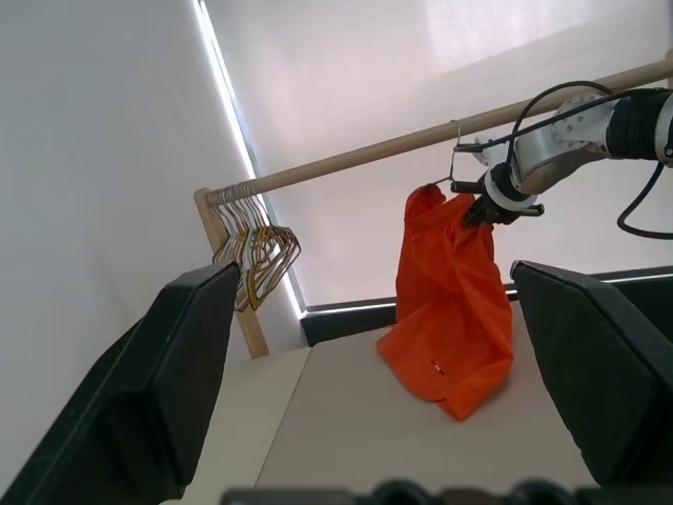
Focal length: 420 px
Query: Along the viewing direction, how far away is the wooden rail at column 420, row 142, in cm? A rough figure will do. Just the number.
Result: 68
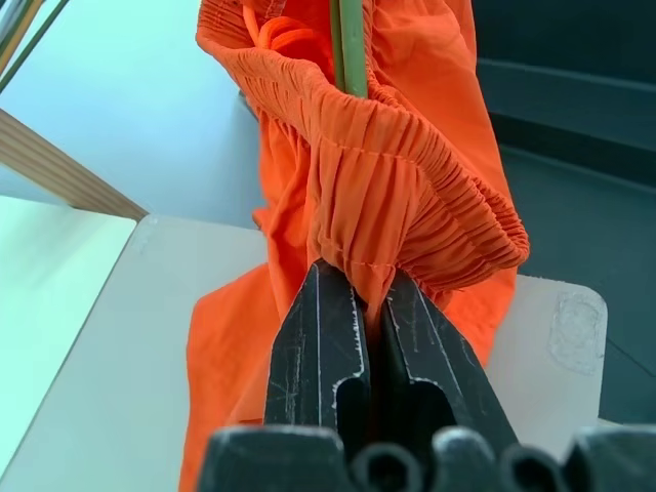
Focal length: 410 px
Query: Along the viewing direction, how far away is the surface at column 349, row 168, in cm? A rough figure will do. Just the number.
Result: 7
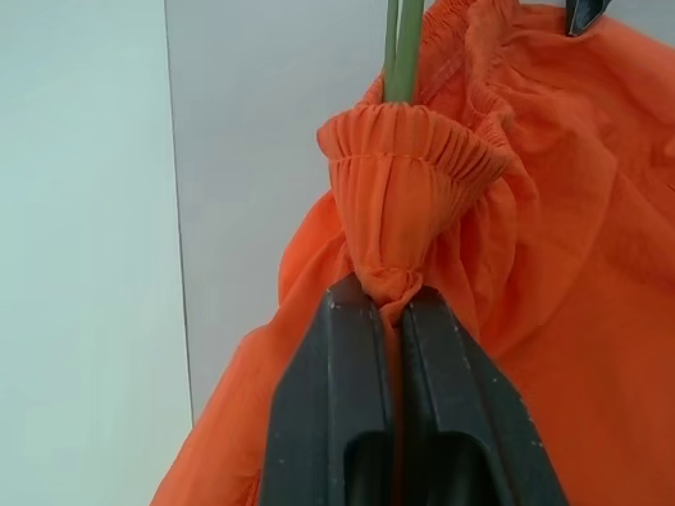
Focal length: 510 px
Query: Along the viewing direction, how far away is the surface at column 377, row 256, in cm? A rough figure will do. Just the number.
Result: 8
